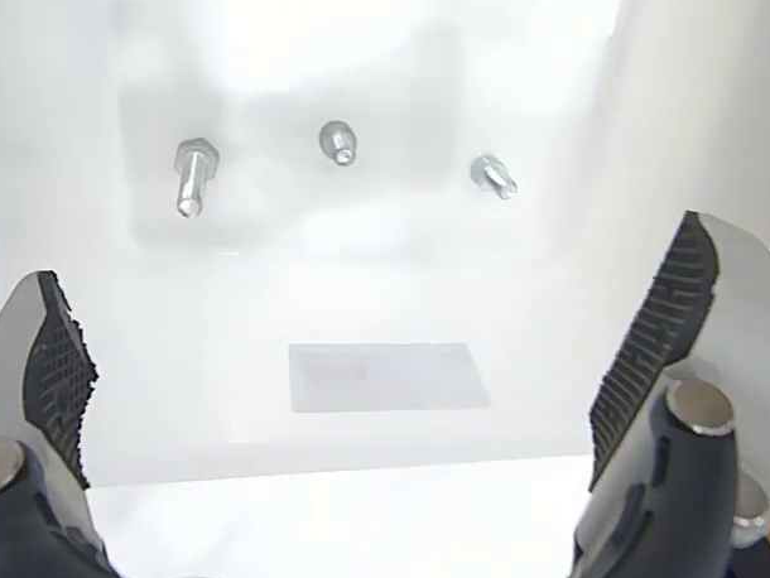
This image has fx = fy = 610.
Length of the pale label (longest side)? Use a full sentence. (Use "None" if it's out of view.)
The object referred to as the pale label is roughly 0.061 meters long.

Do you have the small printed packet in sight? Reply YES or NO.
NO

